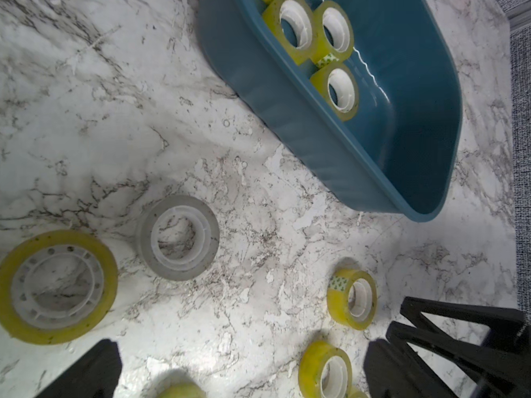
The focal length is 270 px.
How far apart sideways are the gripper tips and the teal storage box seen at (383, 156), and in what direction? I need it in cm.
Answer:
Roughly 15.3 cm right for the teal storage box seen at (383, 156).
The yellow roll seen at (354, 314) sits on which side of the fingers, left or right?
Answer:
right
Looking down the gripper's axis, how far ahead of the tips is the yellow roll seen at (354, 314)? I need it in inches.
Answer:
About 4.2 in.
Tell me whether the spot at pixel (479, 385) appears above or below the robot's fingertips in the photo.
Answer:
In the photo, the spot at pixel (479, 385) is below the robot's fingertips.
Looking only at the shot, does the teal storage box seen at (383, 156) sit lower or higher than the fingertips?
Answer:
The teal storage box seen at (383, 156) is higher in the shot.
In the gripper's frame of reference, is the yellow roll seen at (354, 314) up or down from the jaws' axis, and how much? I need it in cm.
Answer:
The TCP, moving up or down in the gripper frame to center on the yellow roll seen at (354, 314), needs to go 10.2 cm down.
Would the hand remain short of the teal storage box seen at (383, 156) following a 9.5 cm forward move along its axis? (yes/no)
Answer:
yes
